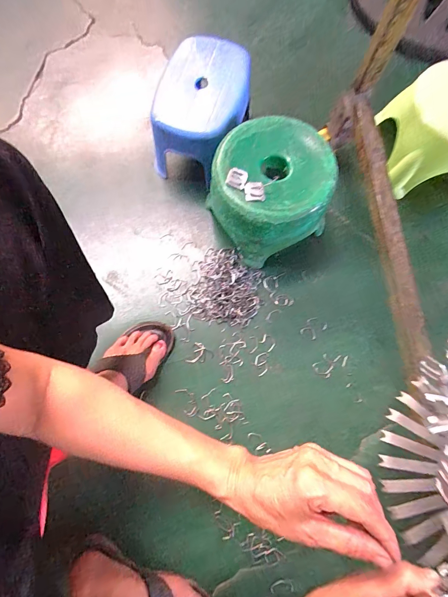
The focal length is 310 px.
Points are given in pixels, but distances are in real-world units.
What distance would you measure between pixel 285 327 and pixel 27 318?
0.439 m

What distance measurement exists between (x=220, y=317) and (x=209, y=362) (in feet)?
0.293

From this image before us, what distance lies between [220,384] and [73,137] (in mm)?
655

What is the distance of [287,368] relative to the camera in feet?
1.974

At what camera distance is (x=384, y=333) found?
2.042 feet

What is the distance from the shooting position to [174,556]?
0.514m

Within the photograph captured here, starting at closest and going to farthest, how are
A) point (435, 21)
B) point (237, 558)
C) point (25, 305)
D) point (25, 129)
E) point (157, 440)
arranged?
point (157, 440)
point (25, 305)
point (237, 558)
point (25, 129)
point (435, 21)

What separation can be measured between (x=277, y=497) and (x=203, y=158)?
59.6cm

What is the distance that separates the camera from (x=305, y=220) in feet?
1.725

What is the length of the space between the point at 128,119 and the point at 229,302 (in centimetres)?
52.7

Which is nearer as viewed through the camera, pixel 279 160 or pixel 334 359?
pixel 279 160

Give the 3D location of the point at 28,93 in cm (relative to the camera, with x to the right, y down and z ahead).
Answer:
(-47.7, -49.9, 77.3)

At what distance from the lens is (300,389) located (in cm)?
59.0

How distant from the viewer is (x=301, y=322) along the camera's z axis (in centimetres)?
62.7

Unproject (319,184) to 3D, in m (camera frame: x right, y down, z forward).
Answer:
(0.160, -0.191, 0.531)

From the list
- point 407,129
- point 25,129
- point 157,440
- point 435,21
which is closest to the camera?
point 157,440

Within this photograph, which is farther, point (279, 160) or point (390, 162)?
point (390, 162)

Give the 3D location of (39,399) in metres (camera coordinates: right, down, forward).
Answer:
(-0.160, 0.087, 0.271)

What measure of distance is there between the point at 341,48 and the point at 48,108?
907 millimetres

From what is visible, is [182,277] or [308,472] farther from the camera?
[182,277]

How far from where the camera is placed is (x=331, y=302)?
637mm

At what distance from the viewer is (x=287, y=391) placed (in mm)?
588

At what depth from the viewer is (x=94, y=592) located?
42.4 centimetres
